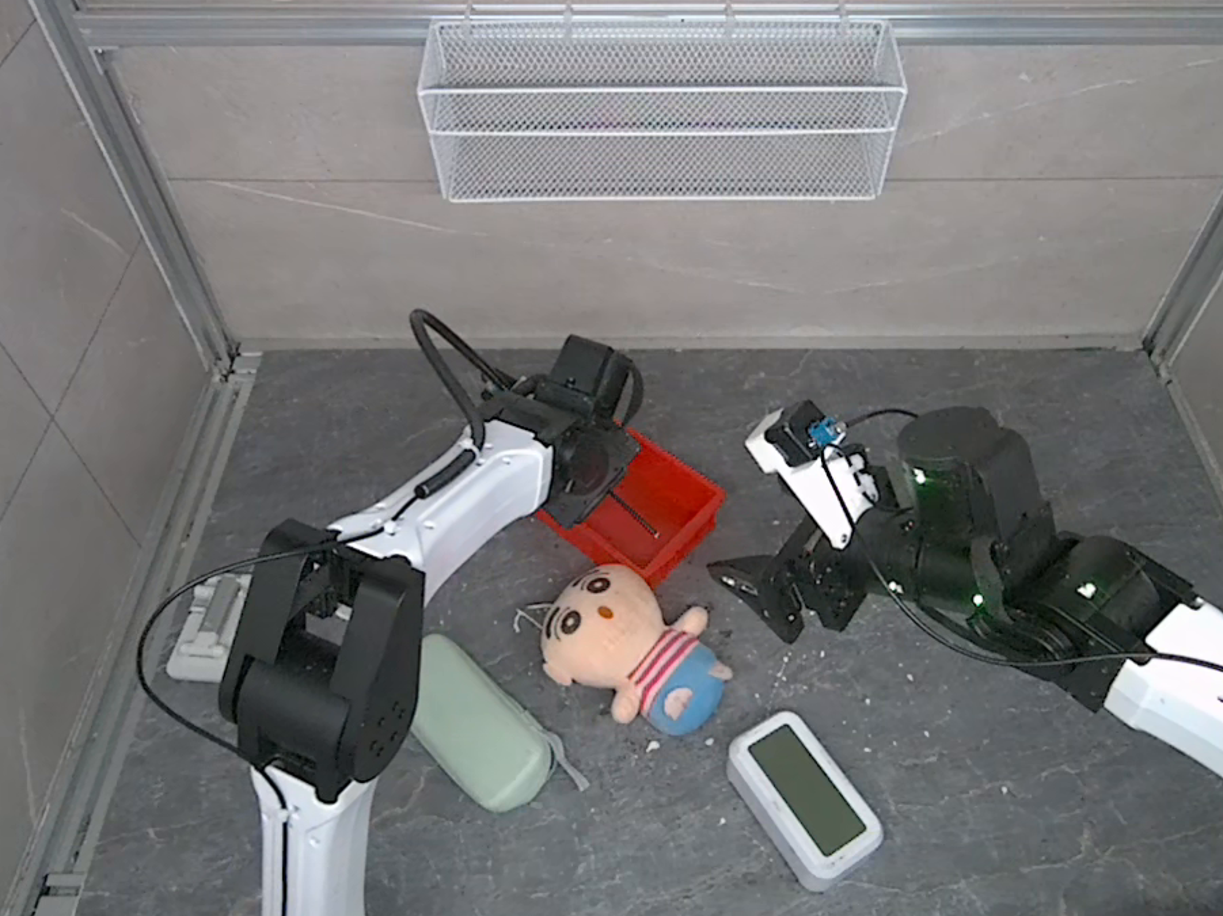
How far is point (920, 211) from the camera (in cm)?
112.2
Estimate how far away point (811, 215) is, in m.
1.115
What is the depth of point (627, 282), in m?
1.205
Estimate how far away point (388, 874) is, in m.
0.838
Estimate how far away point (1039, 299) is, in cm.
122.5
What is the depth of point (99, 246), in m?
1.024
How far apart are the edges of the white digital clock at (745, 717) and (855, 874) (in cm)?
15.2
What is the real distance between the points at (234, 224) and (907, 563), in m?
0.876
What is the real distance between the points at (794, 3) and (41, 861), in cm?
104.7
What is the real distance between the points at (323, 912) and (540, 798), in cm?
28.3
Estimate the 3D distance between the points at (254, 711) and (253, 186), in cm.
72.9
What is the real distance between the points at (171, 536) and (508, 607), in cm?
41.0
